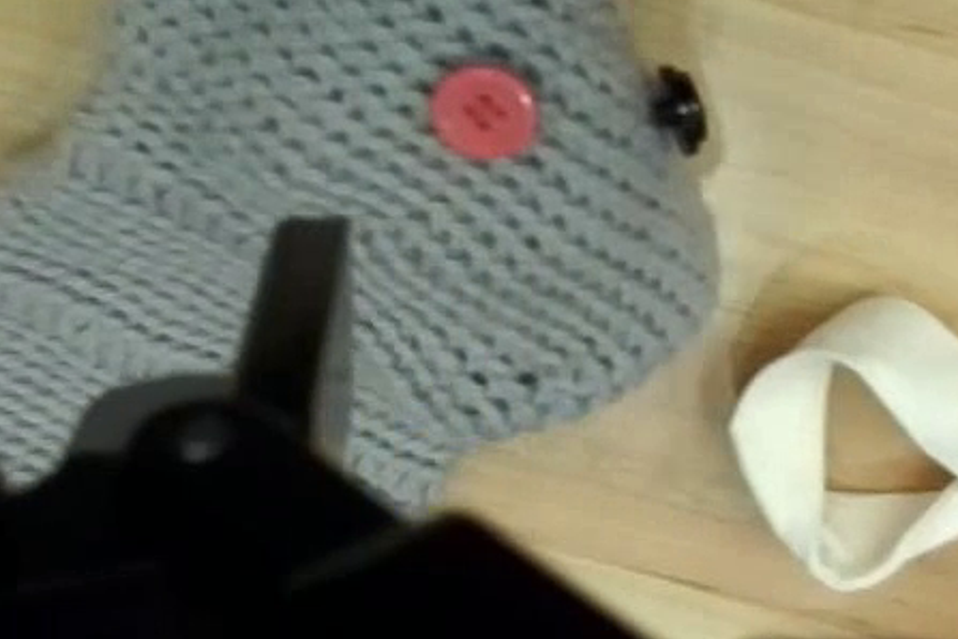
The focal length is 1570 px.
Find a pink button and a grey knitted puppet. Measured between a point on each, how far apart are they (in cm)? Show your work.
Pink button: at (483, 103), depth ≈ 27.7 cm
Grey knitted puppet: at (378, 71), depth ≈ 28.4 cm
Offset in the image plane ≈ 2.0 cm
Depth offset = 28.4 - 27.7 = 0.7 cm
Total distance = sqrt(offset in the image plane^2 + depth offset^2) = sqrt(2.0^2 + 0.7^2) = 2.1 cm
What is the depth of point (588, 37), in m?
0.280
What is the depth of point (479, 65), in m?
0.275
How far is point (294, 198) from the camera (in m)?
0.307
